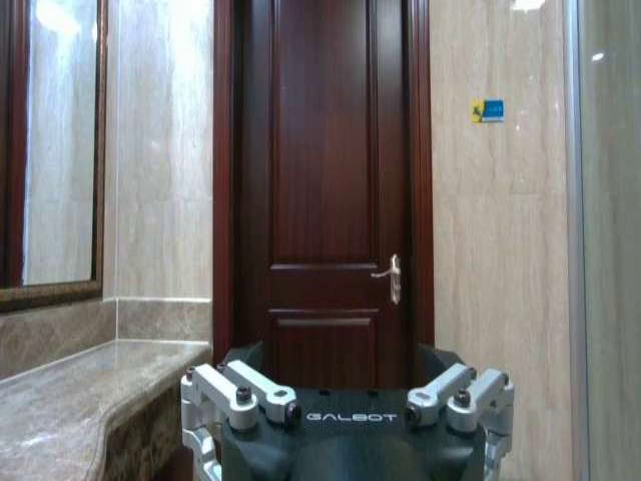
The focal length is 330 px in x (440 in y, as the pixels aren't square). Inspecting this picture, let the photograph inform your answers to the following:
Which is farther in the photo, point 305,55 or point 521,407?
point 305,55

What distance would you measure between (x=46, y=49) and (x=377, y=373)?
1.65 metres

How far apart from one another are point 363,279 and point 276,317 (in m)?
0.37

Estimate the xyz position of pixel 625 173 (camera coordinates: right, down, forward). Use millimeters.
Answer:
(1087, -192, 1173)

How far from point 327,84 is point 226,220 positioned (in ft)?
1.96

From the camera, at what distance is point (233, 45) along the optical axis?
132.6 cm

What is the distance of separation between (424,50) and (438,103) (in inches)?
6.37

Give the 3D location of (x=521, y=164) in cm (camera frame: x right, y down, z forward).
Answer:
(75.2, -22.9, 124.0)

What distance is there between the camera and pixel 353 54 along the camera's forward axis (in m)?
1.37

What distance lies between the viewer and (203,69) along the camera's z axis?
1.33 m

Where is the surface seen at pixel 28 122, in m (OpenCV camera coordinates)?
(-1.174, -0.362, 1.287)

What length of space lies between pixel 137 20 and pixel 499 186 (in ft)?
5.07

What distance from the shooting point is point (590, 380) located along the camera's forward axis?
1158mm

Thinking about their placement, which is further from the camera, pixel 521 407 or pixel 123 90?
pixel 123 90

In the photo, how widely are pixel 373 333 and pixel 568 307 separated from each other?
733 mm

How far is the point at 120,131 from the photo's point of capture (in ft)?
4.34

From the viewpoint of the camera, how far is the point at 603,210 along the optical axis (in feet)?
3.85

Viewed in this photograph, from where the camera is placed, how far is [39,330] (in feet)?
2.98

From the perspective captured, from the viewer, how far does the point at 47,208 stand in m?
1.27

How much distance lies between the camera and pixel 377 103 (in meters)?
1.36

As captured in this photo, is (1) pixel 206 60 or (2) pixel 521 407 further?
(1) pixel 206 60
